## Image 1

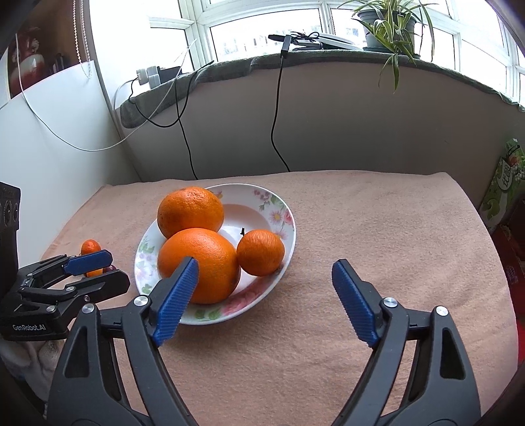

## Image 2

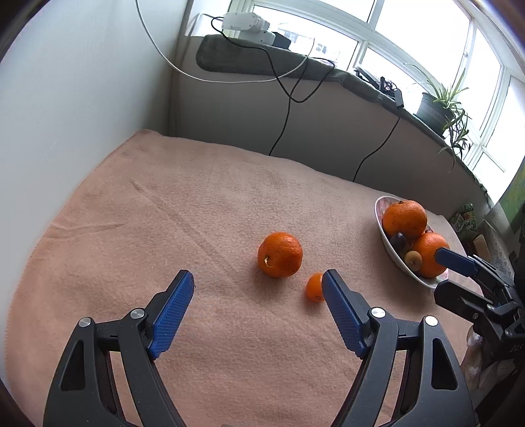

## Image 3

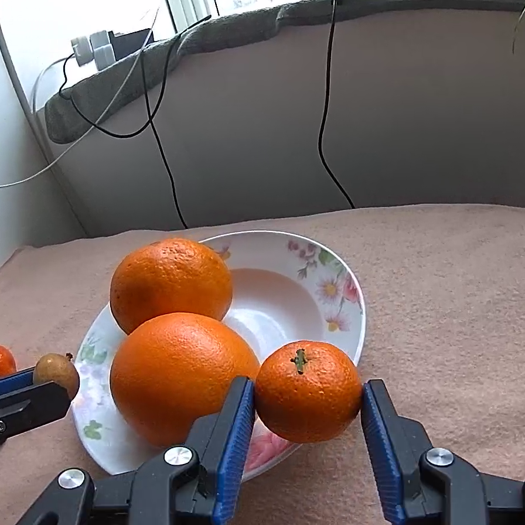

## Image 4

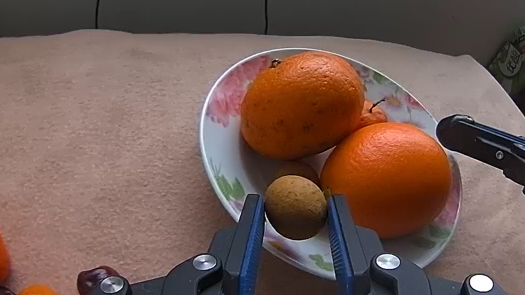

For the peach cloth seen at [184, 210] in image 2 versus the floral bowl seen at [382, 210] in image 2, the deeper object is the floral bowl.
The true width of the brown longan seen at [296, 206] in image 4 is 2.4 cm.
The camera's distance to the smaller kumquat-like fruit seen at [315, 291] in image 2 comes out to 16.1 cm.
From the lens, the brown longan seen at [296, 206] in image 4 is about 11.2 cm away.
